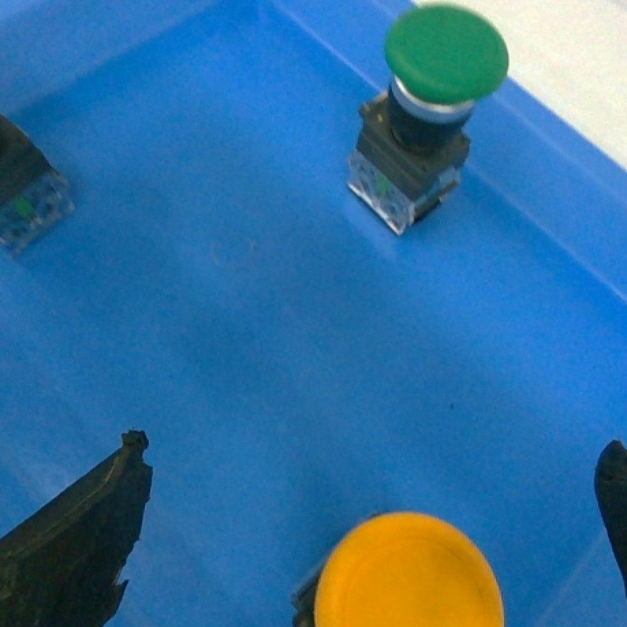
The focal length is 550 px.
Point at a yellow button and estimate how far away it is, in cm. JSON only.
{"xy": [406, 588], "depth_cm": 10.8}
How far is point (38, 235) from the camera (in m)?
0.209
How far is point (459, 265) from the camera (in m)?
0.225
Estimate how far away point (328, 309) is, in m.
0.212
